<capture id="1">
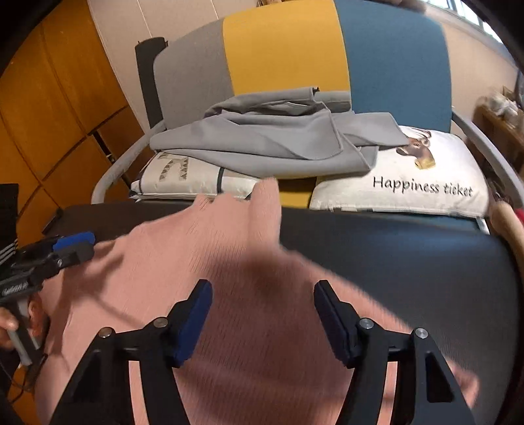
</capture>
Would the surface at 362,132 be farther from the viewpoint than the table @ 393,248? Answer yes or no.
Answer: yes
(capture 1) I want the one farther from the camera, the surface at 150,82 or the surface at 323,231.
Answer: surface at 150,82
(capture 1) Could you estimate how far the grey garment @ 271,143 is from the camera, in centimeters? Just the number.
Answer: 43.5
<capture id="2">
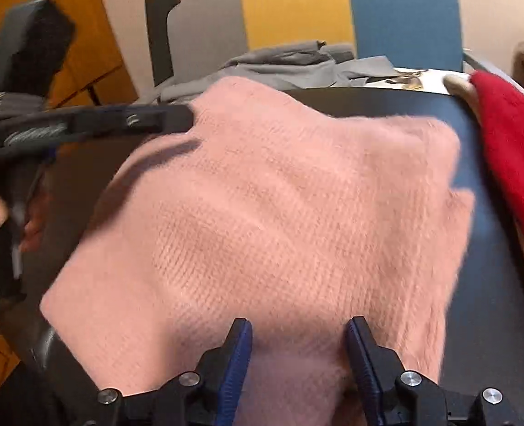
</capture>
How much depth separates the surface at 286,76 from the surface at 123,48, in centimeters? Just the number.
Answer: 55.4
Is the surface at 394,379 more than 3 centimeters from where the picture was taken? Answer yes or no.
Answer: yes
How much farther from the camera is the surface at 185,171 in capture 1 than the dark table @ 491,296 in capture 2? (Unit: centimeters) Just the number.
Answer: 37.5
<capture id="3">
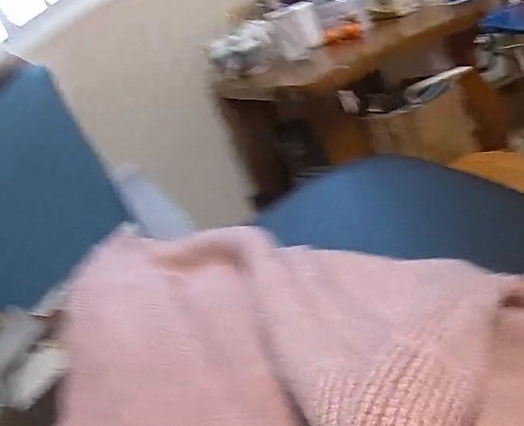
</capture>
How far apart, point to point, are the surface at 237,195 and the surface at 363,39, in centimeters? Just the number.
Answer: 61.1
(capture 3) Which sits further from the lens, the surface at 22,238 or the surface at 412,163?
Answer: surface at 22,238
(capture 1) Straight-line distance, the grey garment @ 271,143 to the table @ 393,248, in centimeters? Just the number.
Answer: 36.3
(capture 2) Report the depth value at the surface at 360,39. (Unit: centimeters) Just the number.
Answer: 79.9
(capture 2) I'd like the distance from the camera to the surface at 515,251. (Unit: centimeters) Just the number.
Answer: 15.6
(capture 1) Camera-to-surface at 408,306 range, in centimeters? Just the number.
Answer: 12.7
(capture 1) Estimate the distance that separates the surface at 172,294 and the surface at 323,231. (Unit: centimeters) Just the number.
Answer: 15.6
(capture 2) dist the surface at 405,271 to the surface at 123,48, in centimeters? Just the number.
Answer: 185.4
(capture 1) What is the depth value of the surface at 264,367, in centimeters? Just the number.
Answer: 11.6
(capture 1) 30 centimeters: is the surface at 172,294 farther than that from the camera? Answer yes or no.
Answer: no
